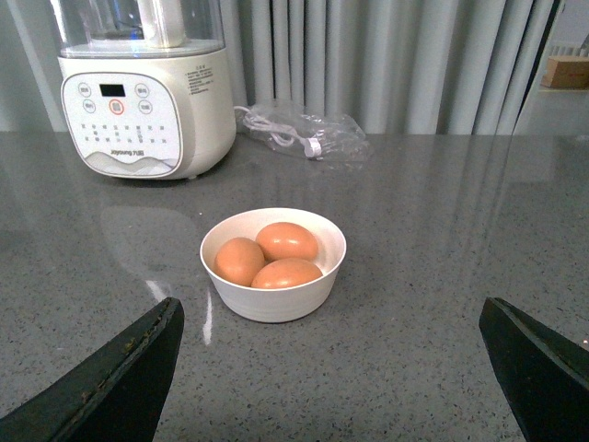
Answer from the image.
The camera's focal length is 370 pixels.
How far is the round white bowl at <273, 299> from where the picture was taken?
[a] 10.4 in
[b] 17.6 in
a

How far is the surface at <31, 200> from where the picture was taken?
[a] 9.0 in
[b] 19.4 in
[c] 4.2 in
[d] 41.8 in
b

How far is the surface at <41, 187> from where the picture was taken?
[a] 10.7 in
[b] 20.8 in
b

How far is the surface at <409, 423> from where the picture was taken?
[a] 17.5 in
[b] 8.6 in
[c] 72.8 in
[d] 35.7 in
b

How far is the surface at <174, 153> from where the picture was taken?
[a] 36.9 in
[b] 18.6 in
b

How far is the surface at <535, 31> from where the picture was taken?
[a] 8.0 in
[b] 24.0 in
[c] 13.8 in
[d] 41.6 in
b

